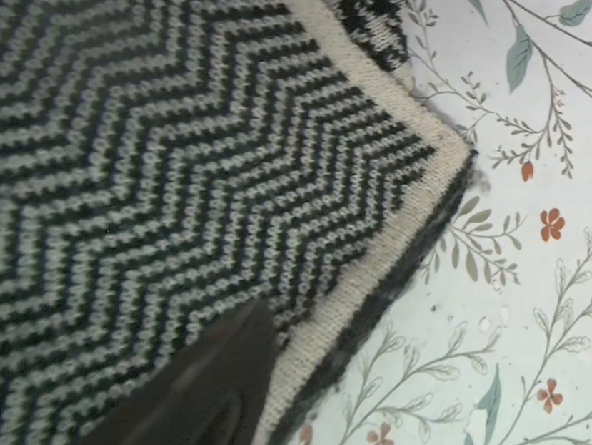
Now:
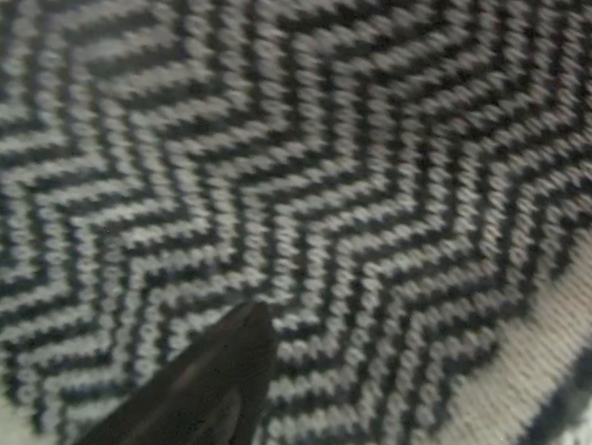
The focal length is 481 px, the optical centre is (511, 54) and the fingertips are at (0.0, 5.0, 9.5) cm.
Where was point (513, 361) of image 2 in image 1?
[299, 345]
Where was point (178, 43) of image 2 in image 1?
[83, 156]
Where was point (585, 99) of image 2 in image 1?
[349, 186]
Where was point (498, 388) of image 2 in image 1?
[288, 363]
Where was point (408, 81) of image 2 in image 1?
[240, 176]
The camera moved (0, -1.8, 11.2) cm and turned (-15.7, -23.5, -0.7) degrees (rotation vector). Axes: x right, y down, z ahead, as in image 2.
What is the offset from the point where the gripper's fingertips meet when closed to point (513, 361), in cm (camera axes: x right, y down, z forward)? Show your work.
Match in image 1: (299, 345)
Lens distortion: small
With the camera's turn undone = (299, 345) rotated by (15.7, 23.5, 0.7) degrees = (518, 170)
Shift in y = 170 − 361 = -191 px
Pixels from centre = 170 − 54 = 116 px
Depth = (focal length × move down − pixels from centre × move ahead) / shift = (481 × (-1.8) − 116 × 11.2) / (-191) = (-865.8 − 1299.2) / (-191) = -2165 / (-191) = 11.3 cm
Right of the camera ≈ 0.1 cm
Down from the camera ≈ 6.7 cm
From the fingertips = (right, down, depth) − fingertips = (0.1, 6.7, 11.3) − (0.0, 5.0, 9.5) = (0.1, 1.7, 1.8) cm
Between the fingers? no
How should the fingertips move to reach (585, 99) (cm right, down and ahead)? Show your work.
Match in image 1: (349, 186)
Lens distortion: small, but non-square pixels can throw off triangulation
Depth ≈ 13.2 cm
Right of the camera = (x − centre x) × depth / focal length = (585 − 511) × 13.2 / 481 = 2.0 cm
Down from the camera = (y − centre y) × depth / focal length = (99 − 54) × 13.2 / 481 = 1.2 cm
From the fingertips = (right, down, depth) − fingertips = (2.0, 1.2, 13.2) − (0.0, 5.0, 9.5) = (2.0, -3.8, 3.7) cm
Between the fingers? no
